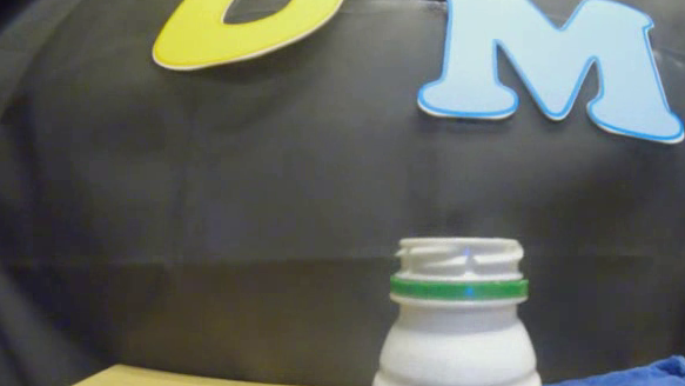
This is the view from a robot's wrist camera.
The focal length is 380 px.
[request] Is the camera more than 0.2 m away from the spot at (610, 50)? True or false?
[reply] True
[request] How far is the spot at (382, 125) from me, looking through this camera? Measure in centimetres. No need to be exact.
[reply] 41 cm or so.
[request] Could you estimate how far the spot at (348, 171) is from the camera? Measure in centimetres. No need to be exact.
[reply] Looks like 40 cm.
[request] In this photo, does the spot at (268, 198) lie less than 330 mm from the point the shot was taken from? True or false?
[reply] False
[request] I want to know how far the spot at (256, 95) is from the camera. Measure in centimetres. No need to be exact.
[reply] I'd say 44 cm.
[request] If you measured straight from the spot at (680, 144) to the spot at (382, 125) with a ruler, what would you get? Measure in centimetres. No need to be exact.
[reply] Somewhere around 42 cm.
